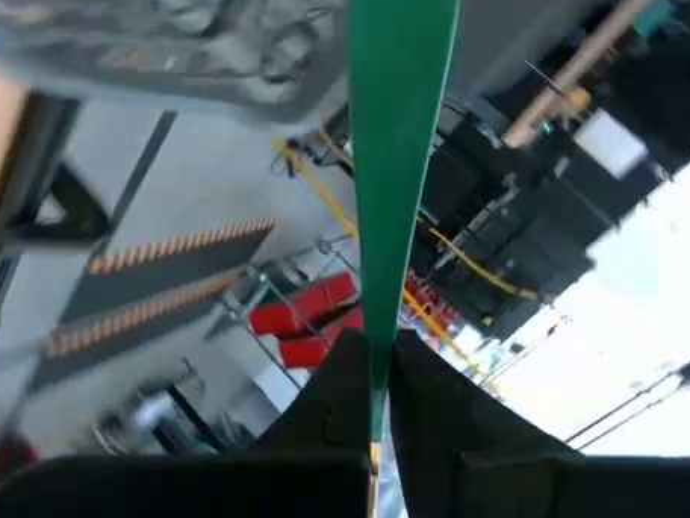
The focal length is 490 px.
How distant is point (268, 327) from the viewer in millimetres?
3534

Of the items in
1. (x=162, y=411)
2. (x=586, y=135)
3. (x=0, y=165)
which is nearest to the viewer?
(x=0, y=165)

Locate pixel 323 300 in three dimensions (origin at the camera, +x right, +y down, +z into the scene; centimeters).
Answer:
(-16.4, 30.4, 358.4)

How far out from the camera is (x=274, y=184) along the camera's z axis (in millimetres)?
2691

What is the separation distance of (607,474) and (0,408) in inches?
111.85

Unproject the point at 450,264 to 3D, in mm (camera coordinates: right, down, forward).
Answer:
(531, 27, 2522)

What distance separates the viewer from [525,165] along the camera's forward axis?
2438 millimetres

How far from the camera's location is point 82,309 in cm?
214.9

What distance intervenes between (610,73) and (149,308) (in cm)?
253.7

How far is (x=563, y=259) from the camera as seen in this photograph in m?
2.282

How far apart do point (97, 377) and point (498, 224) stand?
242.9cm

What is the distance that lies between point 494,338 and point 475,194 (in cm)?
73.9

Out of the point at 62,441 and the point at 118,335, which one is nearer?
the point at 118,335

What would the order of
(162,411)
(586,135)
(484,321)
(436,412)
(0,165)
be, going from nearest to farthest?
(436,412) < (0,165) < (586,135) < (484,321) < (162,411)

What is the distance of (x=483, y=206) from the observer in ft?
8.222

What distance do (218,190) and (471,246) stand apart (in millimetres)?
1262

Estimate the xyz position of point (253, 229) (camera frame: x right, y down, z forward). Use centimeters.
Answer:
(-55.7, -17.9, 295.3)

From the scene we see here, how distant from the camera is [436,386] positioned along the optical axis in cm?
7.5

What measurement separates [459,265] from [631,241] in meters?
1.182

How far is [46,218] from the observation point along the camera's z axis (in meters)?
0.316

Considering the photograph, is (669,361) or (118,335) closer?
(118,335)

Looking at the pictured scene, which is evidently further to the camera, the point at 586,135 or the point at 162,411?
the point at 162,411

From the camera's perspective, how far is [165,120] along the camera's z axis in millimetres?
1650
